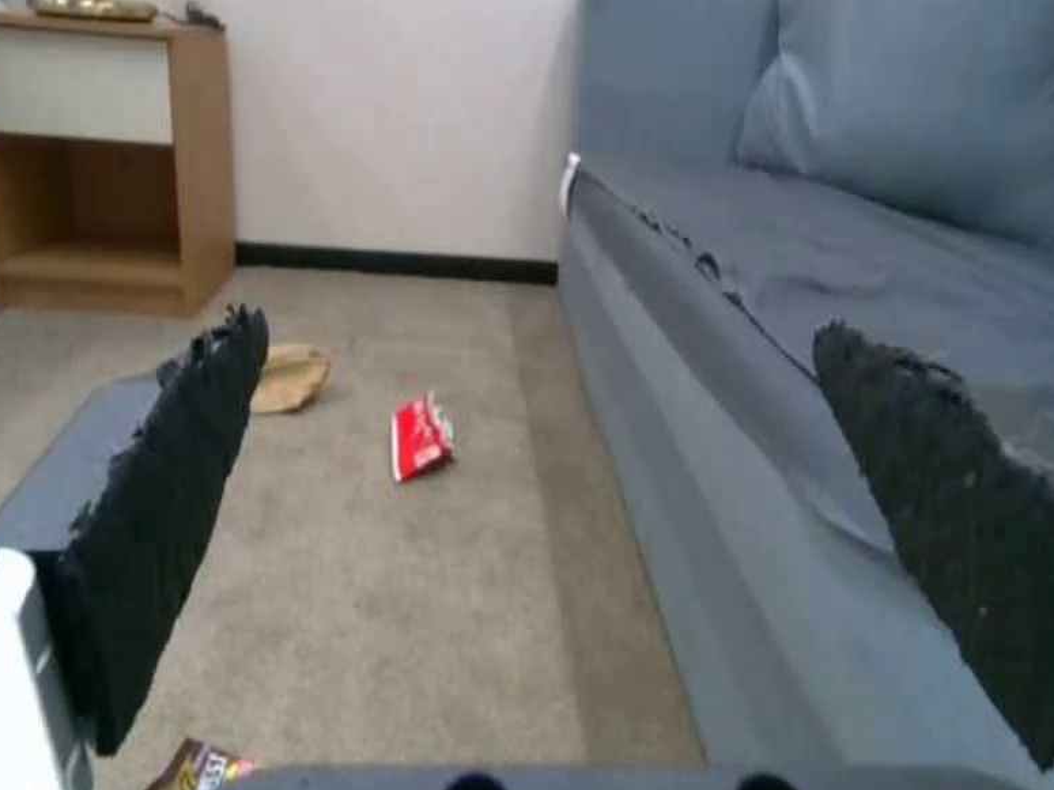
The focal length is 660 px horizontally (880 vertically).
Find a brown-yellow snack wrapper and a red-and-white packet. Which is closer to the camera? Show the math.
Brown-yellow snack wrapper: at (191, 777), depth ≈ 55.1 cm
Red-and-white packet: at (420, 438), depth ≈ 101.6 cm
Comparison: 55.1 < 101.6
Closer to the camera: brown-yellow snack wrapper
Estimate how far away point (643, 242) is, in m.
0.851
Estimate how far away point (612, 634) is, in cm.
75.5
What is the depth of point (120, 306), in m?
1.367
